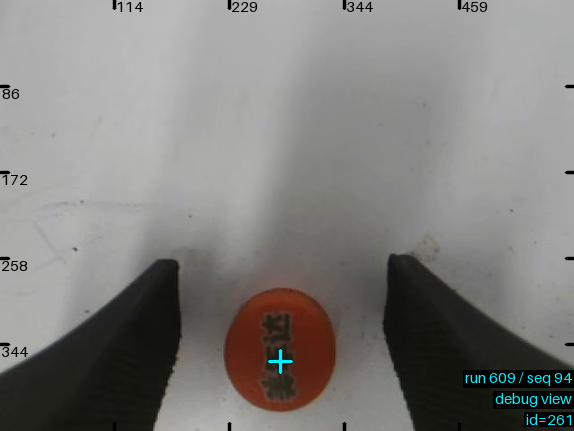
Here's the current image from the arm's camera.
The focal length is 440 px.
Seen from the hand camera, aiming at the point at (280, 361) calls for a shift down.
